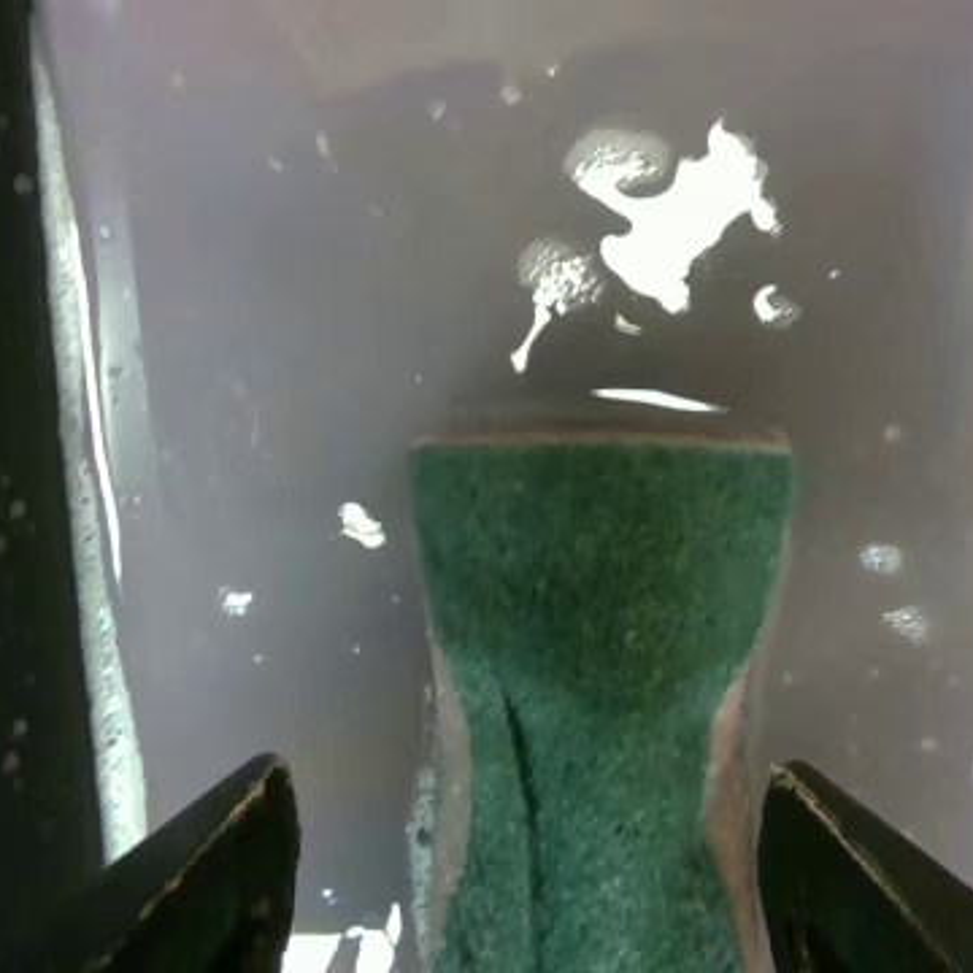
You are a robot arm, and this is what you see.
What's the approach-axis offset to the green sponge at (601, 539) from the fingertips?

0.026 m from the fingertips.

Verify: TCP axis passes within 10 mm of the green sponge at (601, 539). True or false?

False.

